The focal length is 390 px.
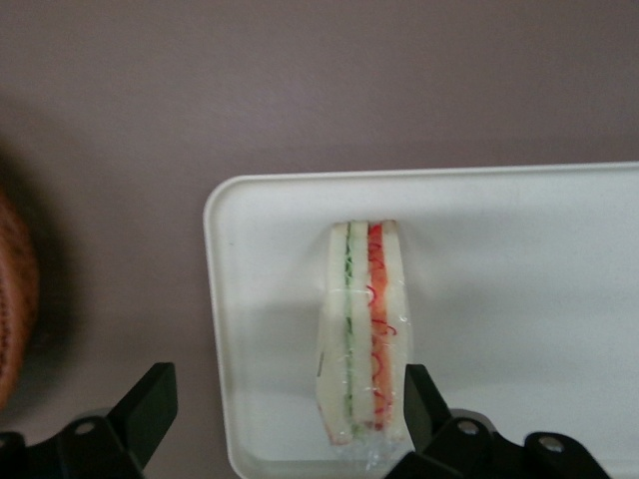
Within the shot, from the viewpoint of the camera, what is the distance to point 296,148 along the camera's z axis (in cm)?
28.6

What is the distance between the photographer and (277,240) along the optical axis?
299 mm

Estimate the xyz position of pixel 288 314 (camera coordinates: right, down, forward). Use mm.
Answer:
(-27, 56, 310)

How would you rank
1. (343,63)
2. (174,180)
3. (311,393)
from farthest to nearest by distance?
(311,393), (174,180), (343,63)

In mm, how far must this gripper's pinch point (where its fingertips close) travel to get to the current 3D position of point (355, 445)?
83

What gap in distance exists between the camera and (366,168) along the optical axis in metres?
0.286

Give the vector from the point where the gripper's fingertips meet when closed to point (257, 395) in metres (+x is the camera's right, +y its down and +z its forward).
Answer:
(-0.043, 0.075, 0.162)

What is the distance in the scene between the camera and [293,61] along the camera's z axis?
27.4 centimetres

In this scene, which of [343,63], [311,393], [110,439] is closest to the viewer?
[110,439]

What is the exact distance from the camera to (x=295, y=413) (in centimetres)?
32.8

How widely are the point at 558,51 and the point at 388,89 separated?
118 millimetres

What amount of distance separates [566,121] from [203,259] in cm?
28.8

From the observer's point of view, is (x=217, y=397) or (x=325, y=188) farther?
(x=217, y=397)

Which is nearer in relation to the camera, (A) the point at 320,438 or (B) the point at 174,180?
(B) the point at 174,180

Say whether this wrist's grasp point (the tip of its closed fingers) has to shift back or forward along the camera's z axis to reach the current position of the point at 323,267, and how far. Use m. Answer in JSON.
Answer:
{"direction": "forward", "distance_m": 0.138}

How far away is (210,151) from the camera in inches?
11.37

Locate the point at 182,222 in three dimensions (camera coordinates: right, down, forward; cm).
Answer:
(-10.9, -1.8, 30.0)

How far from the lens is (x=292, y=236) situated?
29.8cm

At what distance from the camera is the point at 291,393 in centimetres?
32.4

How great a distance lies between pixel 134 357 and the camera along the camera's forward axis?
0.325 metres

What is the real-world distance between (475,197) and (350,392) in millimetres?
168

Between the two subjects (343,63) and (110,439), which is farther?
(343,63)

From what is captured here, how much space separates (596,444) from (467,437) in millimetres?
318

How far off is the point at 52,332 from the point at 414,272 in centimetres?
30.2

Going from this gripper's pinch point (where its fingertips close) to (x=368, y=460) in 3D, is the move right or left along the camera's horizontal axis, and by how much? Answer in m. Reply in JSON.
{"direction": "right", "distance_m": 0.038}

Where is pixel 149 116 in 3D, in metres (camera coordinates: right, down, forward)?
(-0.128, -0.095, 0.285)

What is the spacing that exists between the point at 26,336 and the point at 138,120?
172 millimetres
